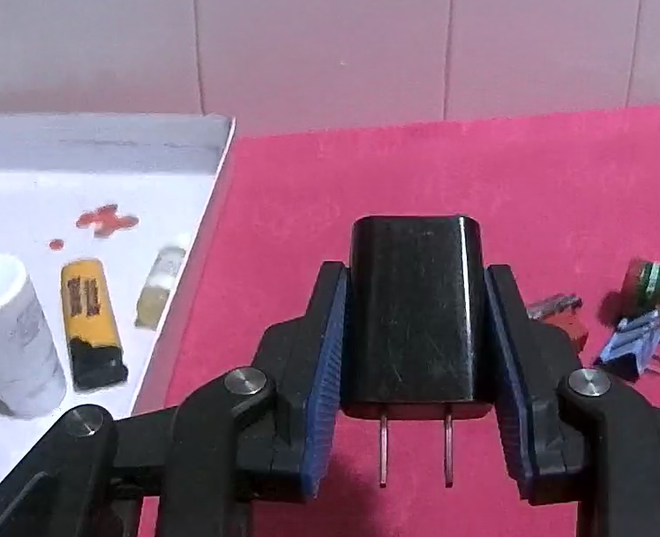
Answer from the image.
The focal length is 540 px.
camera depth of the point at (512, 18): 0.382 metres.
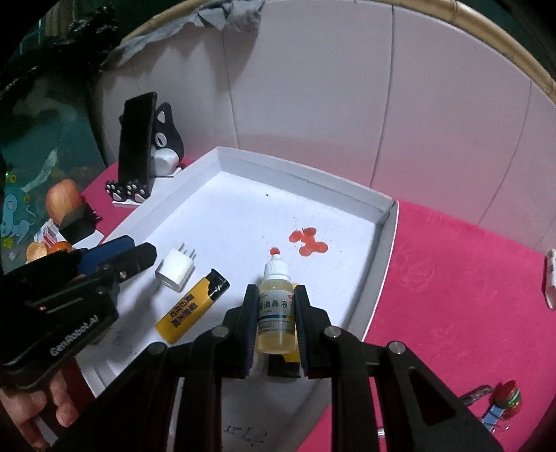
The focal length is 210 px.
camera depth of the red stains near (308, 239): 0.217 metres.
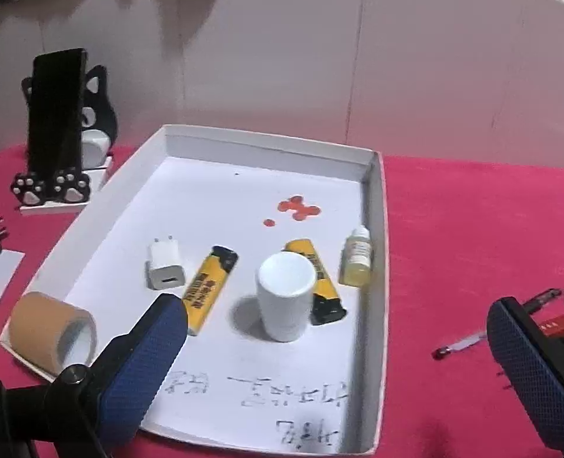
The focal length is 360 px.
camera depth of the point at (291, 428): 0.198 metres.
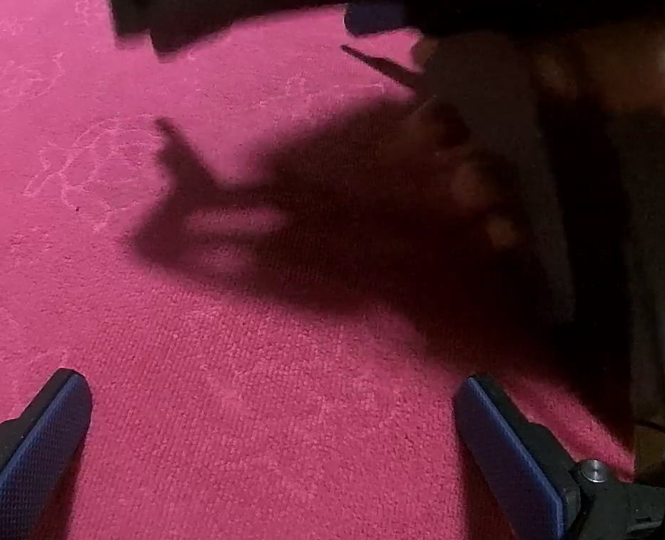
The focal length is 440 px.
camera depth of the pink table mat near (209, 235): 0.138 metres.
